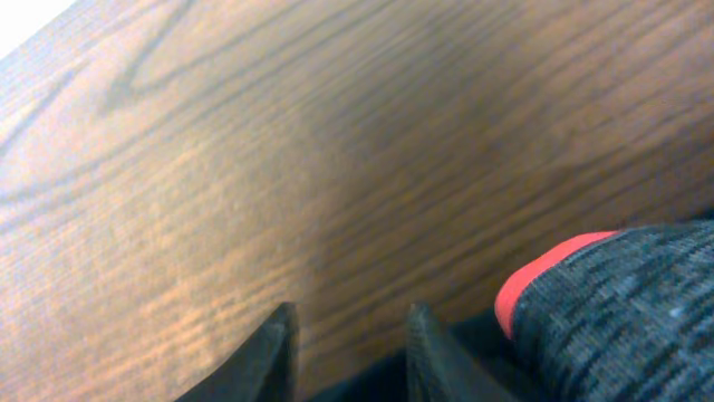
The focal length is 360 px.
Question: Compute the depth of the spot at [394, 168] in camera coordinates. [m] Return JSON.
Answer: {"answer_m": 0.134}

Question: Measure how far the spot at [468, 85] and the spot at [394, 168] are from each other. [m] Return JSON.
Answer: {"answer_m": 0.041}

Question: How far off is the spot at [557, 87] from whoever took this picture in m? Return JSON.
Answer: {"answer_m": 0.123}

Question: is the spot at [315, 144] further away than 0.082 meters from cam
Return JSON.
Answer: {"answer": true}

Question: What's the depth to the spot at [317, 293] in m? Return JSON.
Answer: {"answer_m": 0.130}

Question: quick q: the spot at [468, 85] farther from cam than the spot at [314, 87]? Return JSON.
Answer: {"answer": false}

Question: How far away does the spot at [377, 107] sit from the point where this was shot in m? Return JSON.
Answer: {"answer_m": 0.144}

